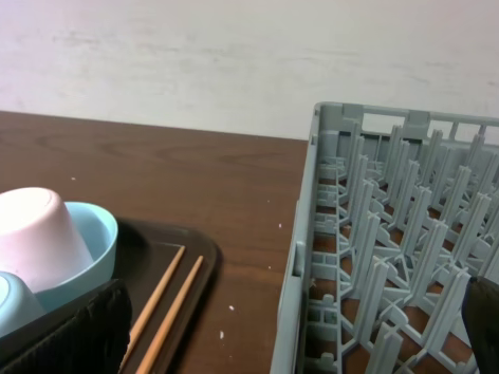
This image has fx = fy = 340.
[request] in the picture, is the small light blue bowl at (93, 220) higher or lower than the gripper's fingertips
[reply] In the picture, the small light blue bowl at (93, 220) appears higher than the gripper's fingertips.
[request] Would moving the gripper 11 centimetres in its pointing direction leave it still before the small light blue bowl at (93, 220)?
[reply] yes
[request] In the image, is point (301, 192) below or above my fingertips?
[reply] Point (301, 192) appears above the fingertips in the image.
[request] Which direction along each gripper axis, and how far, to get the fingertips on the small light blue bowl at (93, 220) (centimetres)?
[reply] It's 17.9 centimetres left, 9.0 centimetres down and 19.6 centimetres forward in the gripper's frame.
